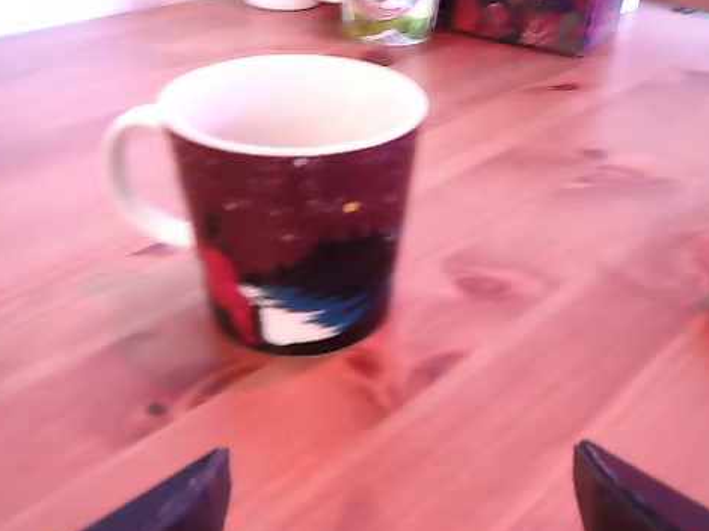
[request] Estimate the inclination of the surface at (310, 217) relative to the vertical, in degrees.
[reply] 7
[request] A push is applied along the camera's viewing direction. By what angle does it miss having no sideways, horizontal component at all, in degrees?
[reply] 56
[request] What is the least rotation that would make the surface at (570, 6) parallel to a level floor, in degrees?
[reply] 88
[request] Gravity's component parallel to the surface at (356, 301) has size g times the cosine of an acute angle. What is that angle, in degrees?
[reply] 7
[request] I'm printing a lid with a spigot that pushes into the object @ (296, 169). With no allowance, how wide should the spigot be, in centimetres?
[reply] 7.7
